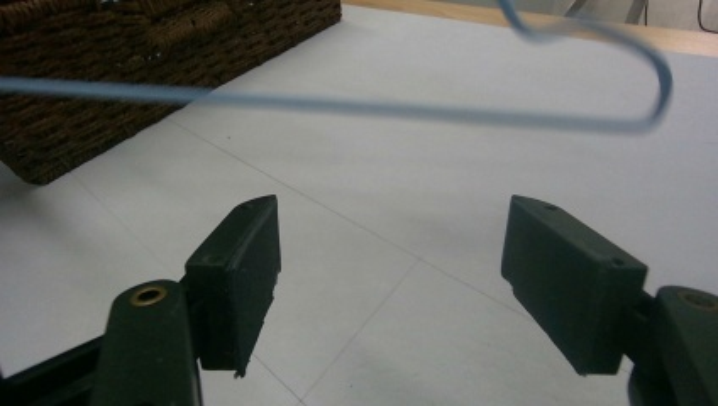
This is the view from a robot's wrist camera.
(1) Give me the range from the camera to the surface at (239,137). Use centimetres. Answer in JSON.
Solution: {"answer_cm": 31.1}
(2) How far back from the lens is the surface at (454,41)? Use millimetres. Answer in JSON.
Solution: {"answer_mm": 381}
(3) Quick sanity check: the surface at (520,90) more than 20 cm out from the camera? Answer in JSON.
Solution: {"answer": true}
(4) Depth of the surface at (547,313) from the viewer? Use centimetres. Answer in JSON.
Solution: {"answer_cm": 8.3}
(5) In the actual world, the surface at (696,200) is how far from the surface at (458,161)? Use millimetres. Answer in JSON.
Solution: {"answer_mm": 133}
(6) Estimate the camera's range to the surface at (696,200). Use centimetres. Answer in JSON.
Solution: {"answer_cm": 20.4}
